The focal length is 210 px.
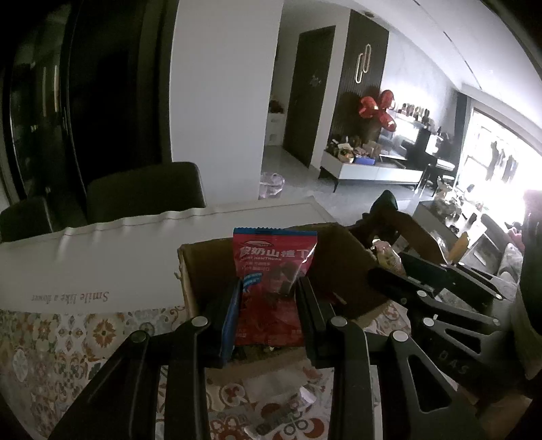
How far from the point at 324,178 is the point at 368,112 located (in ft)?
3.446

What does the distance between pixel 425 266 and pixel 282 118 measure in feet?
11.479

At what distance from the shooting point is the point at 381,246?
0.575 ft

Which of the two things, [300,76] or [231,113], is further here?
[300,76]

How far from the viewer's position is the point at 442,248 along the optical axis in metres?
1.216

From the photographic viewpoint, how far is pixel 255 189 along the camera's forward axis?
59.53 inches

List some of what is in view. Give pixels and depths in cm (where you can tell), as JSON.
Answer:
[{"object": "white runner", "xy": [102, 264], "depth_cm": 35.4}, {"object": "open cardboard box", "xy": [196, 271], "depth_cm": 25.9}, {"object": "red snack packet", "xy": [274, 267], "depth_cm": 12.1}, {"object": "patterned cloth", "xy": [51, 338]}]

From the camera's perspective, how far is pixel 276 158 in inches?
116.78

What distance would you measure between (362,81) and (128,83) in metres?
2.380

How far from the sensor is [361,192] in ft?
8.015

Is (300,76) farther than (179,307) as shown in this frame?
Yes

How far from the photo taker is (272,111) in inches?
123.73

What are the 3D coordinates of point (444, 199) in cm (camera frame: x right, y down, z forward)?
(168.4, -29.1, 144.7)

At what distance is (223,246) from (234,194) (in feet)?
4.149

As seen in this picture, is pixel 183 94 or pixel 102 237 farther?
pixel 183 94

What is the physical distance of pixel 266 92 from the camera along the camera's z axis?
3.498ft

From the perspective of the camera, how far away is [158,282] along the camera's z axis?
13.98 inches

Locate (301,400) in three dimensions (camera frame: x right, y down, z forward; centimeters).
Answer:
(4.5, 23.4, 21.4)
